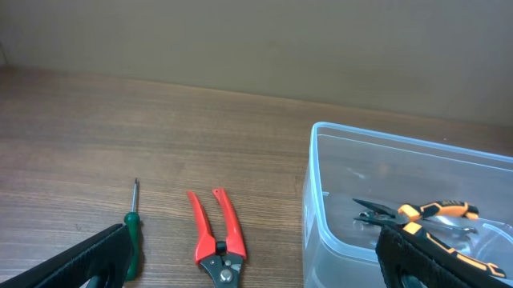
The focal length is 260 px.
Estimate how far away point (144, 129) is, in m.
0.437
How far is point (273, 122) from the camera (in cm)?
51.5
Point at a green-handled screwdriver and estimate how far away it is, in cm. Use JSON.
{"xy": [131, 216], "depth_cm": 27.6}
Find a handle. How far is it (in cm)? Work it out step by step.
Position in the image: (453, 208)
Edges: (397, 211), (477, 209)
Apparent size = √((477 - 397)² + (211 - 209)²) = 80 px
Physical size ≈ 9.8 cm
Distance from the camera = focal length · physical size / apparent size = 260 · 9.8 / 80 = 31.9 cm
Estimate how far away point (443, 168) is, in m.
0.328
